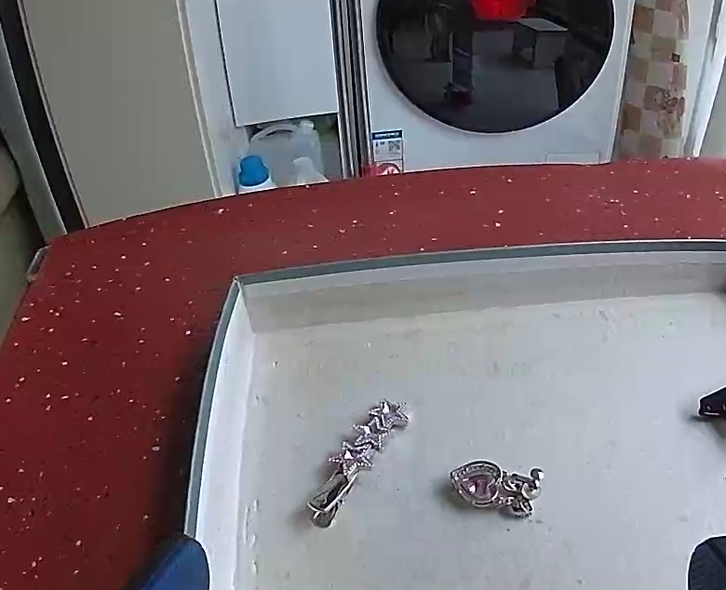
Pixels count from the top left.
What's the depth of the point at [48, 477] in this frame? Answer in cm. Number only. 24
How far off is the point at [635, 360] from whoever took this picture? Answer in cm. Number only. 25
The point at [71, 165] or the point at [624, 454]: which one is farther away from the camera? point at [71, 165]
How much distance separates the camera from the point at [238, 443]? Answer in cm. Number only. 23
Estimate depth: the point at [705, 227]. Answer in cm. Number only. 34
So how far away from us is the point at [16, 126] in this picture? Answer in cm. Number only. 83
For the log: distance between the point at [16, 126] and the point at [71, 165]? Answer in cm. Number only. 13
